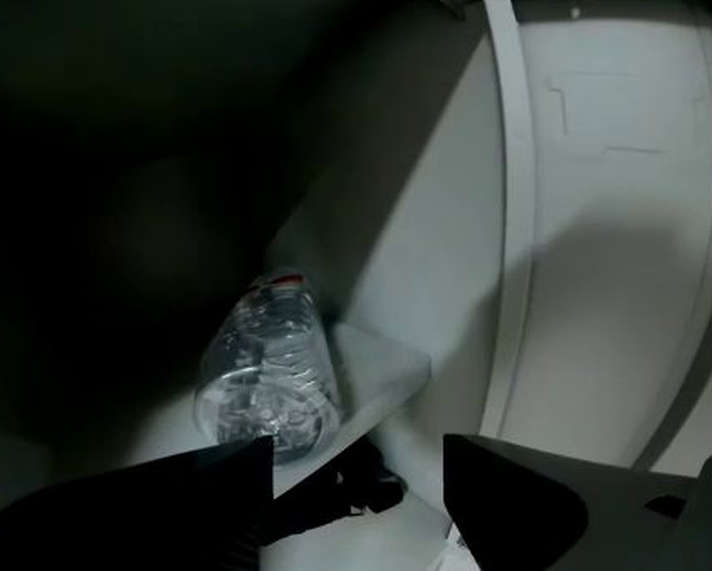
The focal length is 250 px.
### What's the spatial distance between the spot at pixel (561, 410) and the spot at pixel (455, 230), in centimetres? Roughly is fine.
11

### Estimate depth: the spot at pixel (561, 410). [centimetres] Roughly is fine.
10

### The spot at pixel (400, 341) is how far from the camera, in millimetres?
183

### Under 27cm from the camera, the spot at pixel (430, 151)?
yes

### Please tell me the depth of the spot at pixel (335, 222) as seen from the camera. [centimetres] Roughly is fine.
21

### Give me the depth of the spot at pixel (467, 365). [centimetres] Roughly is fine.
14

